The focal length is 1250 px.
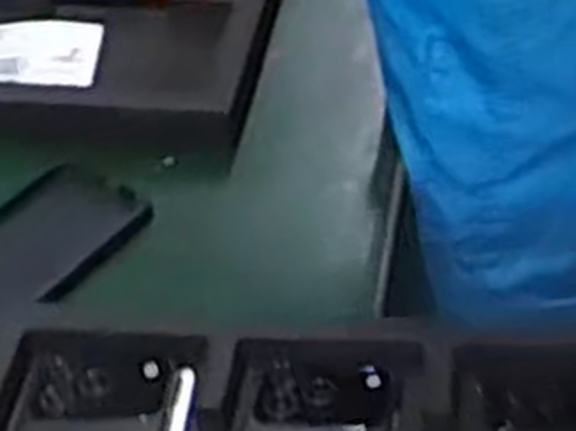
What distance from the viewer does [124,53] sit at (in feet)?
2.928

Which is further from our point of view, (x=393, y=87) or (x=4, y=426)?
(x=393, y=87)

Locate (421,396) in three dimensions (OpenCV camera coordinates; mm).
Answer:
(69, 94, 645)

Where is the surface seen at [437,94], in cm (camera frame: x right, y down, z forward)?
(9.2, -7.5, 77.5)

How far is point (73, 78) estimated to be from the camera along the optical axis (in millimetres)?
874

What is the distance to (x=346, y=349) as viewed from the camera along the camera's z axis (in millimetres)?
668

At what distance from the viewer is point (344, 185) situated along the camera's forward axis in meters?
0.795

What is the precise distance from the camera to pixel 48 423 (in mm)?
648

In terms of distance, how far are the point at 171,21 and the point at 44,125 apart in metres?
0.129

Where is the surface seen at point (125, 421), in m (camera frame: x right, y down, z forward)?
(-0.083, 0.106, 0.651)

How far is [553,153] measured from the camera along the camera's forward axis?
760 mm

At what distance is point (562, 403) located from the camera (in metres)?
0.628

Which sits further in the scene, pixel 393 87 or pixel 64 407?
pixel 393 87

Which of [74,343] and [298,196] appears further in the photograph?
[298,196]

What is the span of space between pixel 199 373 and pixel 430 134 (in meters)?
0.227

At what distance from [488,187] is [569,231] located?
0.071 m

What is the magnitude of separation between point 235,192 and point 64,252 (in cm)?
11.7

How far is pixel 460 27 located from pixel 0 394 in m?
0.330

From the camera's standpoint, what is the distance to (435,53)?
0.761 m

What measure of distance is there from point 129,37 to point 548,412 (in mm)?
438

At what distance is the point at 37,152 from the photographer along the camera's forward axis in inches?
33.73
